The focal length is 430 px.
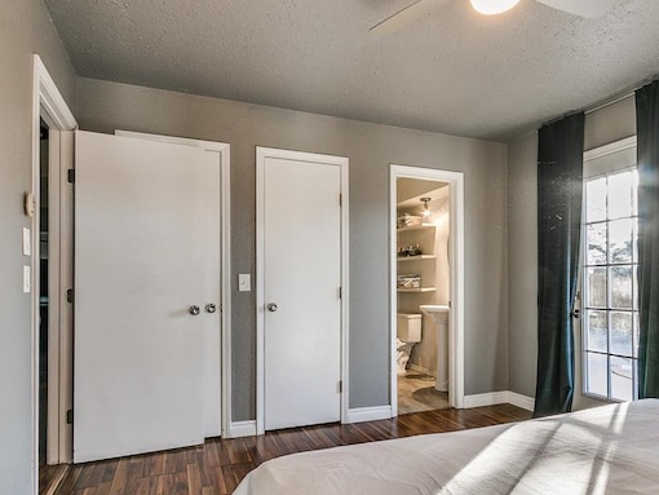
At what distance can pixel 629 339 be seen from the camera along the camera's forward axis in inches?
110

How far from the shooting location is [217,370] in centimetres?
301

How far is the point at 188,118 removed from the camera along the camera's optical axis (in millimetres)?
3100

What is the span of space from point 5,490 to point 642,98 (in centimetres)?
386

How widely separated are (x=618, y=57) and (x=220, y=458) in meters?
3.37

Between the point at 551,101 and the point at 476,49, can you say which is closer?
the point at 476,49

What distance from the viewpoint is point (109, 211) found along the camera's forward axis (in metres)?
2.76

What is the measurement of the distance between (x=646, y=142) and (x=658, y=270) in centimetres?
82

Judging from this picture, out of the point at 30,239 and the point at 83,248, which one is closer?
the point at 30,239

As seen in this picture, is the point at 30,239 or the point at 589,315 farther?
the point at 589,315

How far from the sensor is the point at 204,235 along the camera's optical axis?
3.03 metres

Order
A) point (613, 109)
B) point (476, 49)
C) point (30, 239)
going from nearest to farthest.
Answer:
point (30, 239) → point (476, 49) → point (613, 109)

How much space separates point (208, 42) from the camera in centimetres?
243

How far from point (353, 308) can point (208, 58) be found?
1981mm

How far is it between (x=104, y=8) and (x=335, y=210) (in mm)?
1850

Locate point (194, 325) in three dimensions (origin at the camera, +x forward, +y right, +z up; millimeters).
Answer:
(2877, -892, -521)

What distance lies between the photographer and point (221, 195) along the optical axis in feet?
10.2

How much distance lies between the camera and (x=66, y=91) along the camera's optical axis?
262 cm

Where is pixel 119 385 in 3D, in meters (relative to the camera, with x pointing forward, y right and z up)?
(2.69, -1.29, -0.86)

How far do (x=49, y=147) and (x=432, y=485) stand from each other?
2824 mm

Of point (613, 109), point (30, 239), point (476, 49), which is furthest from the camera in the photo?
point (613, 109)

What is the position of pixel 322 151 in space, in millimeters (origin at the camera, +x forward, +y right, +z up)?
(3397, -47, 744)

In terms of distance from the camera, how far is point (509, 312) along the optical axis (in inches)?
150
